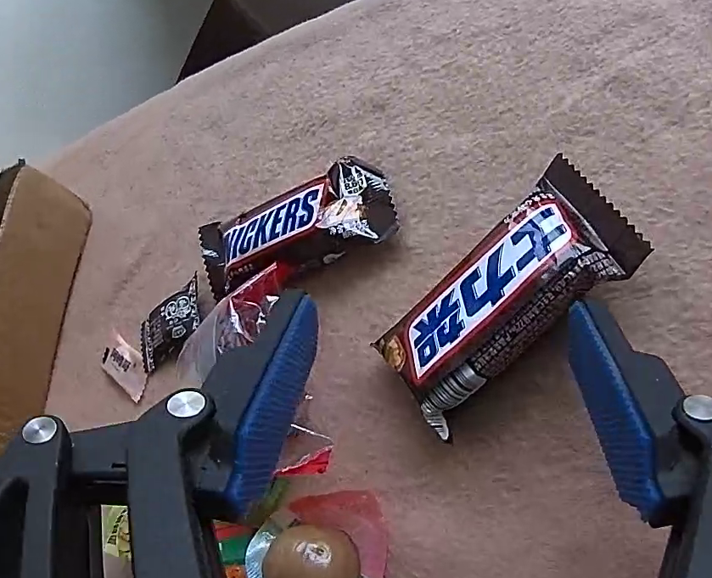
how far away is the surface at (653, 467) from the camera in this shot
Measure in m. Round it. 0.07
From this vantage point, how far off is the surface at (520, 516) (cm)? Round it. 12
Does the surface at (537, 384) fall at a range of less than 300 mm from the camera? yes
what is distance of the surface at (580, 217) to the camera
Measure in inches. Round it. 5
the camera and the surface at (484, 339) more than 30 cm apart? no
